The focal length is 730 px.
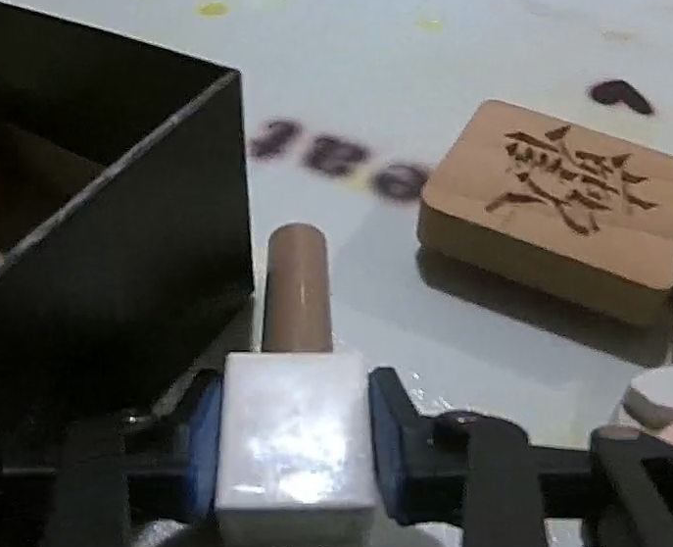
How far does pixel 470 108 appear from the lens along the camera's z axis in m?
0.269

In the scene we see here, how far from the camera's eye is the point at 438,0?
33.6cm

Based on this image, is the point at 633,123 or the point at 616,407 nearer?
the point at 616,407

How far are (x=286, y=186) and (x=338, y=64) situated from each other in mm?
82

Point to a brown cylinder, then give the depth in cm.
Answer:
(297,290), 16.1 cm

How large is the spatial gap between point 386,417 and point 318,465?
0.014 meters

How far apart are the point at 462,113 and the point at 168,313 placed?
153mm

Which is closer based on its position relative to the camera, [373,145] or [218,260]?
[218,260]

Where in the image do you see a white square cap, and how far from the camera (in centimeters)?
[294, 495], 11.2 centimeters

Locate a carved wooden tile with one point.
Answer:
(554,203)

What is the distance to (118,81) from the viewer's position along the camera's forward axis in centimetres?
16.9

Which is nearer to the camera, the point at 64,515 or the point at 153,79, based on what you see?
the point at 64,515

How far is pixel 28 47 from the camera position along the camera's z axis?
0.590 feet

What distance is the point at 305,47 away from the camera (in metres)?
0.298

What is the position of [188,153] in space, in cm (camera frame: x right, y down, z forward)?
(-3.0, -2.4, 14.2)

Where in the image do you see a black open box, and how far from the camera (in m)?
[50,35], 0.172 m

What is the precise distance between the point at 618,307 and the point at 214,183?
0.110 meters

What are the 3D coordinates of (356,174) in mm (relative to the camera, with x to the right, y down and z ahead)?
(6, -32, 237)

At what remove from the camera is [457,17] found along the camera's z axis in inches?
12.70

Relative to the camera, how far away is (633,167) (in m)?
0.212

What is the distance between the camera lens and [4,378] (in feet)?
0.380
